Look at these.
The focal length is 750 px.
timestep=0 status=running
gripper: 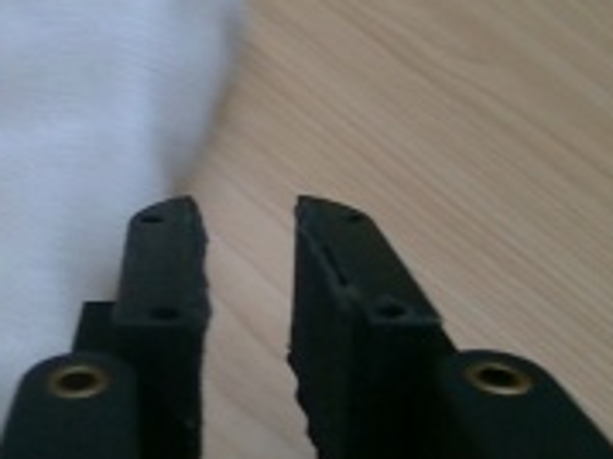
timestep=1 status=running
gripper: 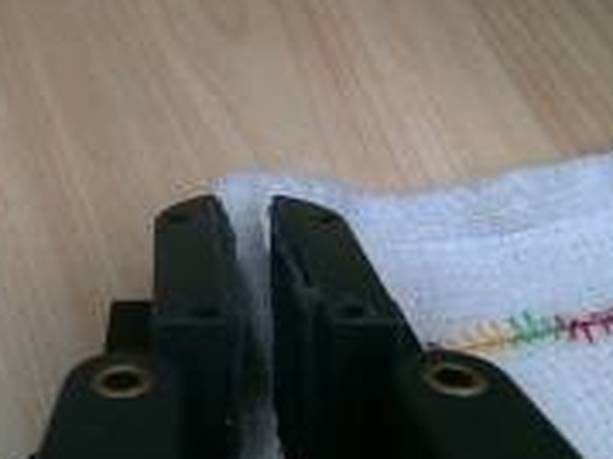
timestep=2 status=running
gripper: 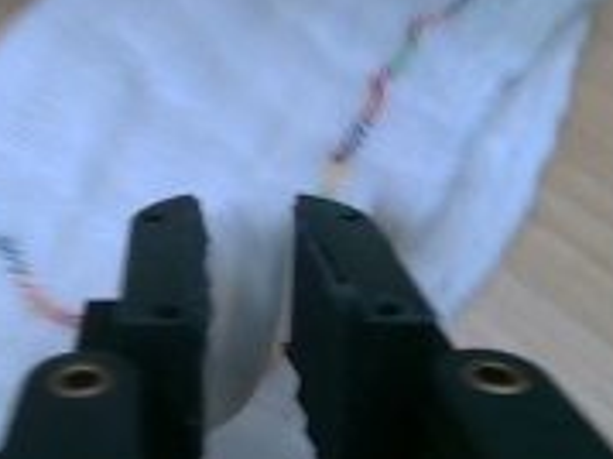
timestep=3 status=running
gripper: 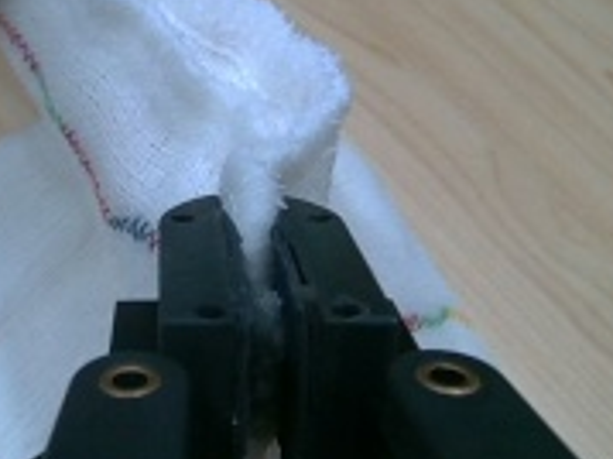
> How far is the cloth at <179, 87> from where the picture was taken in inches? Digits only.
4.0
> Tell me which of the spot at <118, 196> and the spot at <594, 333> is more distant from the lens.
spot at <594, 333>
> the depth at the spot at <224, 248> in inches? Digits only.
3.3
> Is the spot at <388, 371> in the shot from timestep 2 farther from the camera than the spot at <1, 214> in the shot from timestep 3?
no
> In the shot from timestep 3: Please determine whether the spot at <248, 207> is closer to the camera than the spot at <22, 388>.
yes
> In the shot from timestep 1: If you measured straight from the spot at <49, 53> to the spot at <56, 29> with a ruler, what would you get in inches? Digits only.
0.2
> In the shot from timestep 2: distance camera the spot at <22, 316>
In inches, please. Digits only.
6.0
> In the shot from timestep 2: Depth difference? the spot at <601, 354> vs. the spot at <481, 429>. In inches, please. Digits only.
5.1
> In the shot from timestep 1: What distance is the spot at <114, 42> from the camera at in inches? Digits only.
5.0
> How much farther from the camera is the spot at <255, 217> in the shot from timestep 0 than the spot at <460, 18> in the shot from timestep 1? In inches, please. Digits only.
1.7
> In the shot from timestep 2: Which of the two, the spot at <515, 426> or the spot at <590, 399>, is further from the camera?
spot at <590, 399>
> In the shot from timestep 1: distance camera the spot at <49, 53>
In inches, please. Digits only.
4.8
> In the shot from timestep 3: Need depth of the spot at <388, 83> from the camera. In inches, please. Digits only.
10.0
